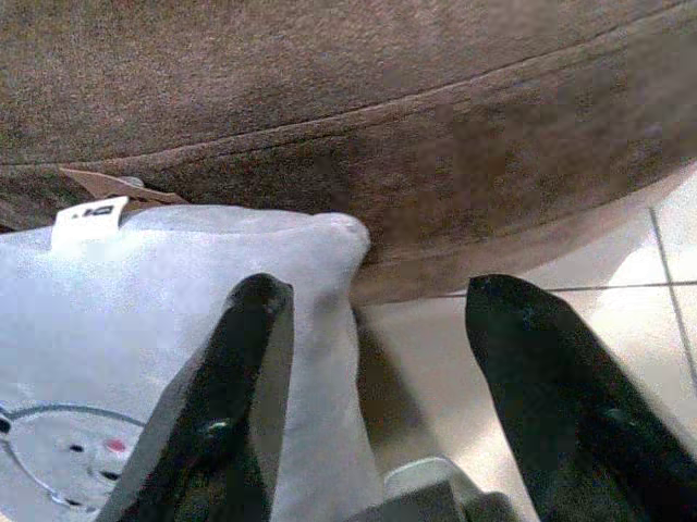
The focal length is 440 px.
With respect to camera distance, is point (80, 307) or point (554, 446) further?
point (80, 307)

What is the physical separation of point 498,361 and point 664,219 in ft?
1.550

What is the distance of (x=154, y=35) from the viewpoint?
0.138 meters

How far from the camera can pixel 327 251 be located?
0.153 metres

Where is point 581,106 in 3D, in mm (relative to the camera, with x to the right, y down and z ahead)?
(82, -54, 155)

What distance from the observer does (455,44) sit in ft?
0.439

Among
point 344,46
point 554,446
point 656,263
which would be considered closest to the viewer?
point 554,446

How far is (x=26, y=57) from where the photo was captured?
147mm

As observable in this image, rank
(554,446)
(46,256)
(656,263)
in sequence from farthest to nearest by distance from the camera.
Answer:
(656,263) → (46,256) → (554,446)

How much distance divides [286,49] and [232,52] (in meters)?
0.017

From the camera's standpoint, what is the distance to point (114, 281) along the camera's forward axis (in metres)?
0.152

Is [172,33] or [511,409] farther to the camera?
[172,33]

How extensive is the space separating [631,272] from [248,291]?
46.1cm

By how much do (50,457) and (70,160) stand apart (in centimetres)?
12.0

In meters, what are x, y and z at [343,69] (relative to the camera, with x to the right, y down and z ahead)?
(-0.002, -0.059, 0.137)

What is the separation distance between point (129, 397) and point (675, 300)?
475 millimetres

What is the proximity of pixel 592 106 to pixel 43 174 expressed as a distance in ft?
0.688

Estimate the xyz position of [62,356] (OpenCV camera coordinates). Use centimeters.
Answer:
(-10.3, 3.5, 15.6)

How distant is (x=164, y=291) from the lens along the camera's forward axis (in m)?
0.148

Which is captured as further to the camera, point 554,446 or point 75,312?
point 75,312

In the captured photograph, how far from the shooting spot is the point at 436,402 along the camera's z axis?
1.366 feet

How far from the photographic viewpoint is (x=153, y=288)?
0.149 metres

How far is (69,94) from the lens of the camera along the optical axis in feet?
0.492
